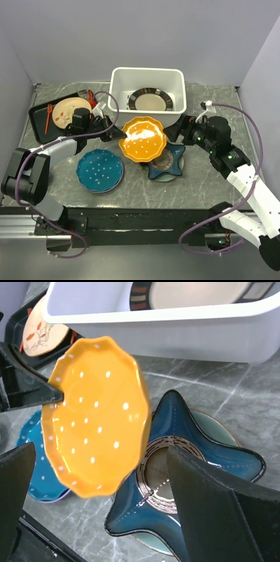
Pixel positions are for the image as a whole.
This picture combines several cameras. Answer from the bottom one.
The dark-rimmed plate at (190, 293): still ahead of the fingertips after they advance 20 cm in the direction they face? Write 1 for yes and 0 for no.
1

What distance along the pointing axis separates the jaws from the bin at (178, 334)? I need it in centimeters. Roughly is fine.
About 18 cm

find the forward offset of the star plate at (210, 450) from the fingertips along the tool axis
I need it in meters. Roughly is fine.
About 0.07 m

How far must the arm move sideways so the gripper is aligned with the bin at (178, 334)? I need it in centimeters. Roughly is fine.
Right 9 cm

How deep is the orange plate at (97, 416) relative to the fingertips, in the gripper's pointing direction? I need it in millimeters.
About 106 mm

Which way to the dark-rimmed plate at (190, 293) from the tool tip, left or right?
Right

